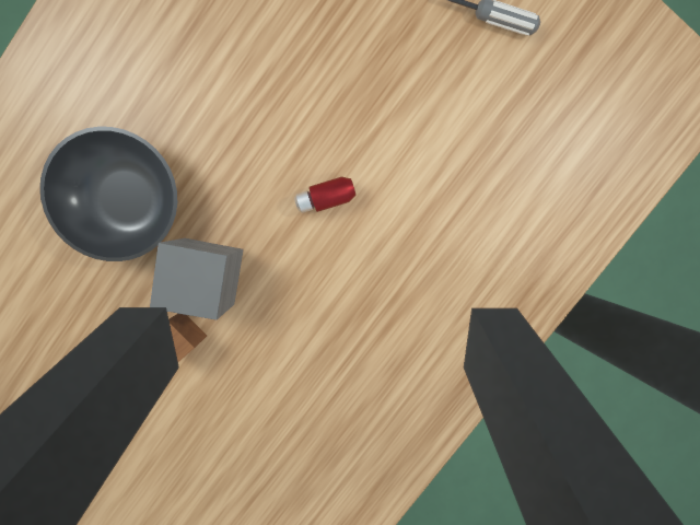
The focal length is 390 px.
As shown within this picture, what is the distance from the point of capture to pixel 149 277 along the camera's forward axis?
1.091 ft

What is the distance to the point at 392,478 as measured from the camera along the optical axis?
0.36 meters

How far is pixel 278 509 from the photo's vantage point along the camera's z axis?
14.34 inches

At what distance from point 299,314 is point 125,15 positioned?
0.27 metres

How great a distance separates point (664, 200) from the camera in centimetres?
107.7

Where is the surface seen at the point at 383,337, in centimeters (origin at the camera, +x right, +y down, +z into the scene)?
(3.0, 6.7, 34.5)

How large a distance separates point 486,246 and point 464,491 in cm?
113.3

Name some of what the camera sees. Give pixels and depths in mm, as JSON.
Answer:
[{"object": "screwdriver", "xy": [504, 15], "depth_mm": 298}, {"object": "plug", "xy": [326, 195], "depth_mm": 306}, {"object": "bowl", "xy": [108, 194], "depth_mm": 319}, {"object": "block", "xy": [196, 278], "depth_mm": 284}]

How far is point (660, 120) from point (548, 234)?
13.3 cm

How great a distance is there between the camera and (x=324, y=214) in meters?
0.33

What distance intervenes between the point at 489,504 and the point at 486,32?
132.4 centimetres

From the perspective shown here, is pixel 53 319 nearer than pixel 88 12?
No

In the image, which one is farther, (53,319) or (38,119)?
(53,319)

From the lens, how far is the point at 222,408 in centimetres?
35.0

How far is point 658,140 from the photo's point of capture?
328 mm

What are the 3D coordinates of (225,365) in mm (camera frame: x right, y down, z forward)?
(-110, 92, 345)

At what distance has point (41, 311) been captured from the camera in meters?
0.33
